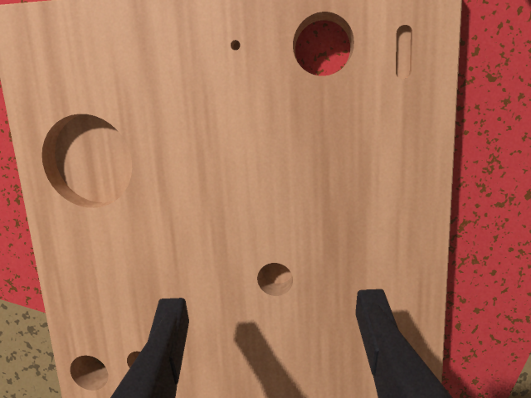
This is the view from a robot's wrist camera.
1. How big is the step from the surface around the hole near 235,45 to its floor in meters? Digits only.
0.006
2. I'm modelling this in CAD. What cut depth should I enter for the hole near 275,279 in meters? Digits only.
0.014
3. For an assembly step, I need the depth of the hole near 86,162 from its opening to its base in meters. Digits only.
0.010
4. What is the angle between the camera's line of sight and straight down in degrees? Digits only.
15
